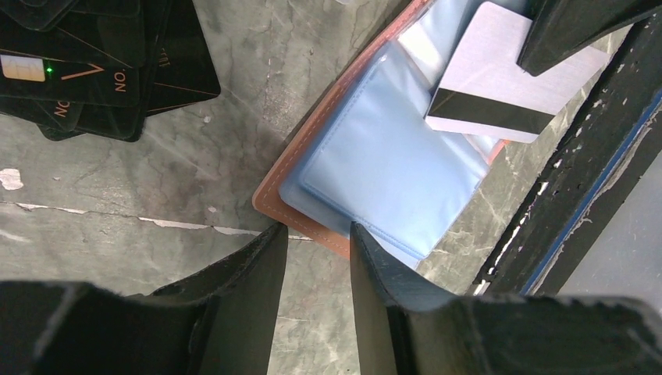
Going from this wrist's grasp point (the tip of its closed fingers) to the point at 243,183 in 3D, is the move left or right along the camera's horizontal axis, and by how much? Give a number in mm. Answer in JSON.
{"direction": "left", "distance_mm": 28}

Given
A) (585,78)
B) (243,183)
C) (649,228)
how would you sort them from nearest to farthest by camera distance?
(243,183)
(585,78)
(649,228)

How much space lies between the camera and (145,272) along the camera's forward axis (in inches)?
5.27

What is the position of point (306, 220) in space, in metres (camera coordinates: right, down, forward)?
(-0.010, 0.013, 0.144)

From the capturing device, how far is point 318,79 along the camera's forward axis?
128mm

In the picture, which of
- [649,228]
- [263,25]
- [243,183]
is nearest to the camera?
[263,25]

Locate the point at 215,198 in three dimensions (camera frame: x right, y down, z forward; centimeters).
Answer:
(-4.5, 0.3, 13.2)

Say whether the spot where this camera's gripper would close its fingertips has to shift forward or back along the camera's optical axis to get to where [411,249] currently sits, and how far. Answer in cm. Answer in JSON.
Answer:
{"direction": "forward", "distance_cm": 2.2}

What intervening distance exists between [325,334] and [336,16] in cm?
16.9

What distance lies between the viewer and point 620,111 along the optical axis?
223 mm

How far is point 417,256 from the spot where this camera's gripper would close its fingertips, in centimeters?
6.0

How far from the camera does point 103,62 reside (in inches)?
3.73

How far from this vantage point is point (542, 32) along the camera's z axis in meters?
0.132

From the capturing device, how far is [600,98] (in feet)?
0.682

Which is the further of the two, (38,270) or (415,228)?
(415,228)

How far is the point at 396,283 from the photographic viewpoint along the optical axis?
0.266 ft

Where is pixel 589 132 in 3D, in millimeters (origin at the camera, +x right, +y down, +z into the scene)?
(170, -37, 219)

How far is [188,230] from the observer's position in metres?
0.133

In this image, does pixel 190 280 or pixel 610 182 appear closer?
pixel 190 280

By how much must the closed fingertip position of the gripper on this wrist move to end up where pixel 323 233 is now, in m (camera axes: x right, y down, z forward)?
(0.003, 0.003, 0.003)

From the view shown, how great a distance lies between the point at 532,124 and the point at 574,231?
143 mm

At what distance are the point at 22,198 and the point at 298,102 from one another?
9.5cm

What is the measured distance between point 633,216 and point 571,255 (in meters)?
0.079

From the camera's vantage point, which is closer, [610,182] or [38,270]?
[38,270]

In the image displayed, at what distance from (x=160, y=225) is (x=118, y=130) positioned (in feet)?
0.130

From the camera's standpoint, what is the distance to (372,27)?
0.128 metres

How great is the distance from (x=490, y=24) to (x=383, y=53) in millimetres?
46
